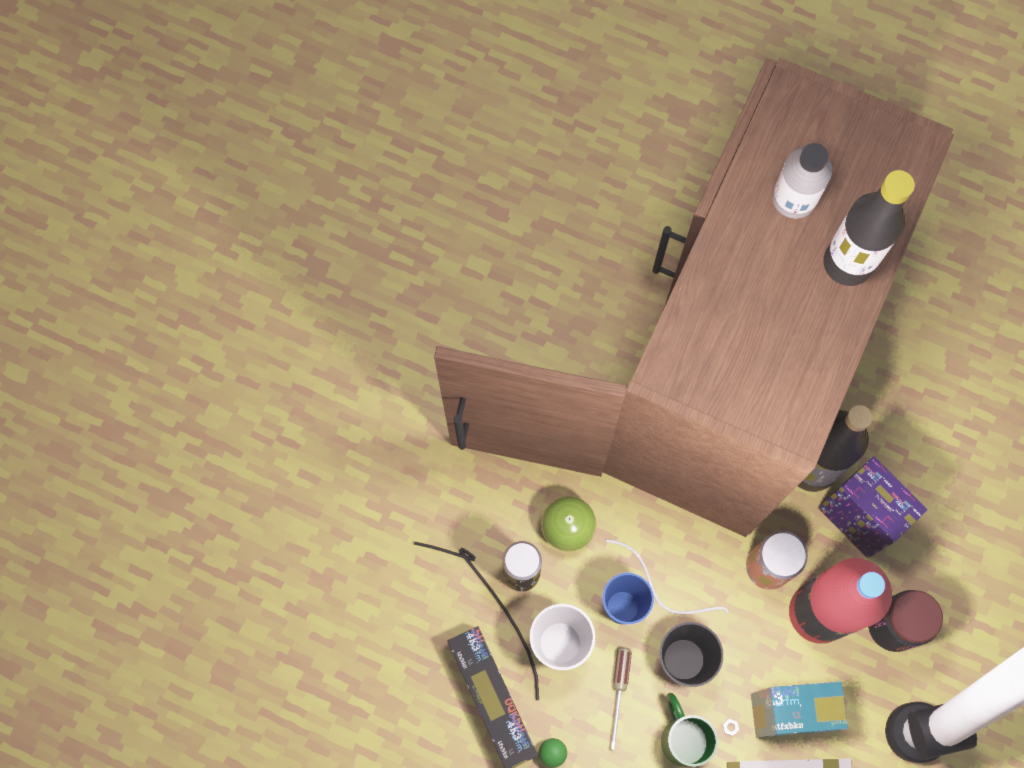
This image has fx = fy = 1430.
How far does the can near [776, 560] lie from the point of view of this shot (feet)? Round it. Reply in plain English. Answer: 6 feet.
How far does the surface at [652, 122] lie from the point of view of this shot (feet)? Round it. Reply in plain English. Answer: 7 feet.
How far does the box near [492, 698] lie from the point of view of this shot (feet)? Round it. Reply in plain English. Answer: 6 feet.
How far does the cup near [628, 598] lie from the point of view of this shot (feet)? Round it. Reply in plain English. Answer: 7 feet.
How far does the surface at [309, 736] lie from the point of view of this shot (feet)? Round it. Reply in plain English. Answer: 7 feet.
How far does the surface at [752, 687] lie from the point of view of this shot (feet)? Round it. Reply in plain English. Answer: 7 feet.
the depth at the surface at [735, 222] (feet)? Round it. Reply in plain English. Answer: I'd say 6 feet.
